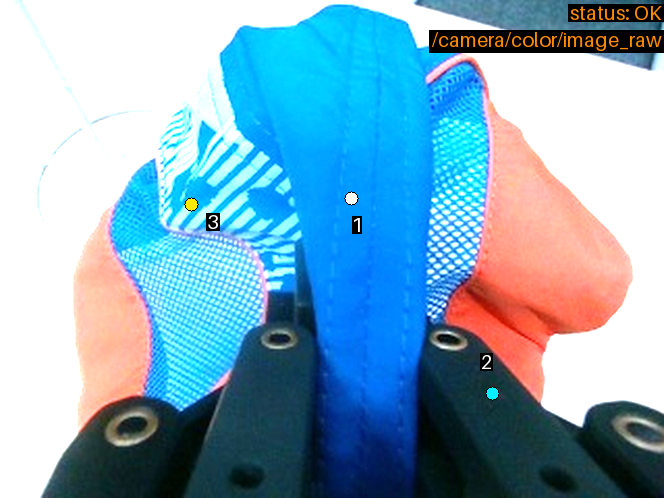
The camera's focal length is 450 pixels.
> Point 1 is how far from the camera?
~8.5 centimetres
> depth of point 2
~6.4 centimetres
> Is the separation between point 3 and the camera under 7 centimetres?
no
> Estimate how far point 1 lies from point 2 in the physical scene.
~4.0 centimetres
